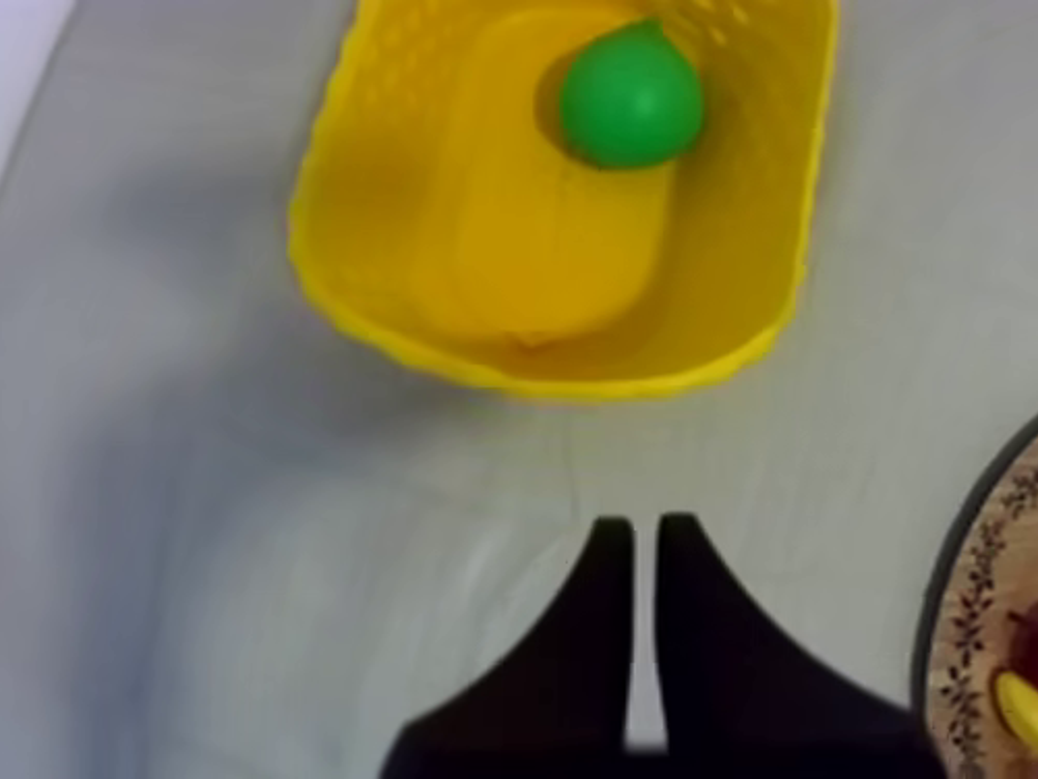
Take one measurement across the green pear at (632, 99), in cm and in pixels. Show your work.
Physical size: about 7.0 cm
Endpoints: (560, 133), (696, 70)
Size in the image = sqrt((696 - 560)^2 + (133 - 70)^2) = 150 px
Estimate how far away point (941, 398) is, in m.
0.418
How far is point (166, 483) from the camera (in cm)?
37.4
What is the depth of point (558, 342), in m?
0.390
